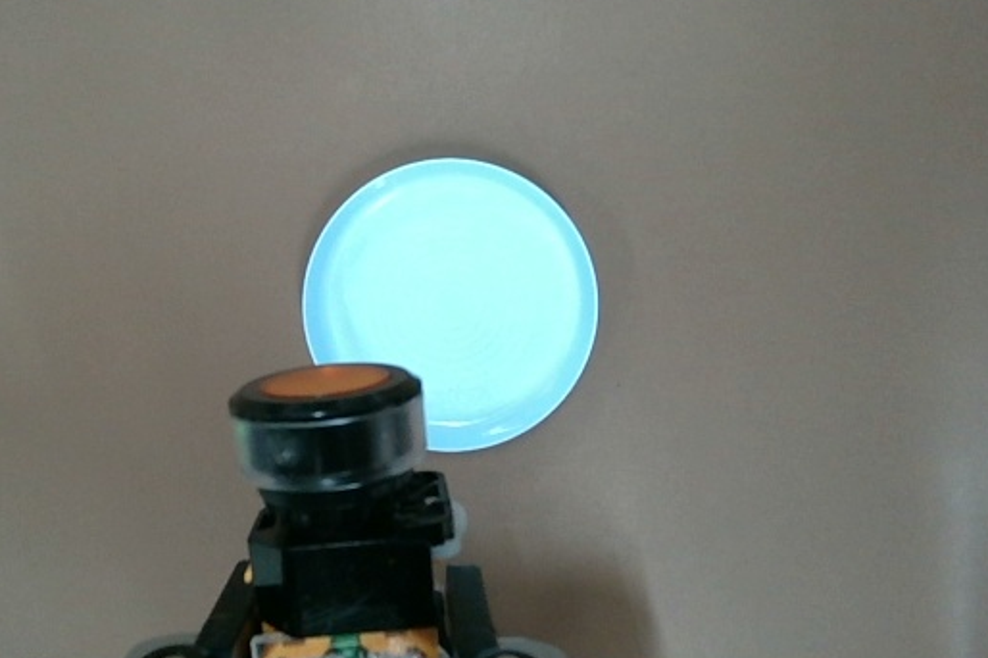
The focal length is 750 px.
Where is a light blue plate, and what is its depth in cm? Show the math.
Position in the image: (450, 272)
Edge pixels: (341, 208), (573, 386)
Size in pixels = sqrt((573 - 341)^2 + (386 - 208)^2) = 292 px
Actual size: about 18.5 cm
Depth = focal length * actual size / size in pixels = 750 * 18.5 / 292 = 47.5 cm
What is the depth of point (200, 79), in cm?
47.3
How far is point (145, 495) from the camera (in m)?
0.532
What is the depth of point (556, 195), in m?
0.471
